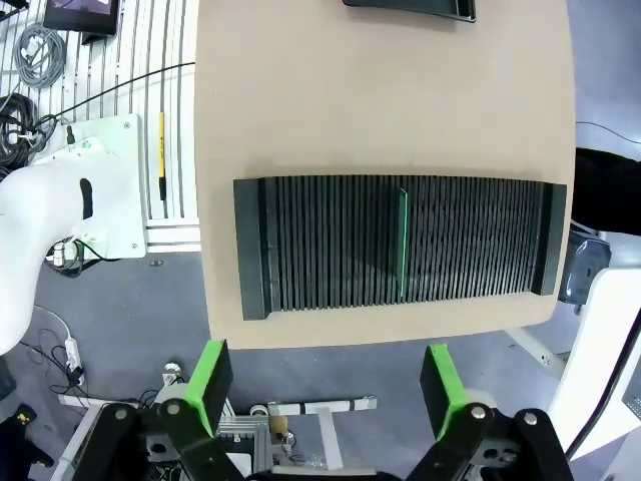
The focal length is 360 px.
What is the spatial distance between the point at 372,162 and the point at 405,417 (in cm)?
161.2

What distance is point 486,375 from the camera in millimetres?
1687

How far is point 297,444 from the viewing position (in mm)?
1663

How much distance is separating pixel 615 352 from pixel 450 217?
64.4 cm

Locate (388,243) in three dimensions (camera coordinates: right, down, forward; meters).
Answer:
(0.090, -0.011, 0.469)

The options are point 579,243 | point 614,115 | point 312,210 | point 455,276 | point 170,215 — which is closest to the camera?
point 312,210

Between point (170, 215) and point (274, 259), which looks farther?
point (170, 215)

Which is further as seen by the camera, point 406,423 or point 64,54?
point 406,423

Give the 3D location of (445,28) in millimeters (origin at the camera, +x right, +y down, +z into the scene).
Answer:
(178, -317, 419)

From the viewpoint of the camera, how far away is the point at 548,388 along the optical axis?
1798mm

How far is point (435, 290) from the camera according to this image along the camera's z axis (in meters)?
0.495

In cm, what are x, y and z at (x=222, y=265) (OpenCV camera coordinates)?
(-13.1, 1.9, 46.9)

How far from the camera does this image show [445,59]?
17.02 inches

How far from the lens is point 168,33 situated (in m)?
0.493

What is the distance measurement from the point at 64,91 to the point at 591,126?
2.091 metres

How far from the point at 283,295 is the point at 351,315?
4.21 inches

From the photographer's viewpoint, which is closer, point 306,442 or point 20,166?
point 20,166

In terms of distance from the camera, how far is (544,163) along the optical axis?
48.8 centimetres

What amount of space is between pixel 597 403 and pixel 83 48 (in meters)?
1.411

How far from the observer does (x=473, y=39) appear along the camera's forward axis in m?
0.427

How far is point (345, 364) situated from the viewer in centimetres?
155.2

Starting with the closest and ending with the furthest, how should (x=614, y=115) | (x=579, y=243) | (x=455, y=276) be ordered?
(x=455, y=276) → (x=579, y=243) → (x=614, y=115)

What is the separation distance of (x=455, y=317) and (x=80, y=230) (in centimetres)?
58.0
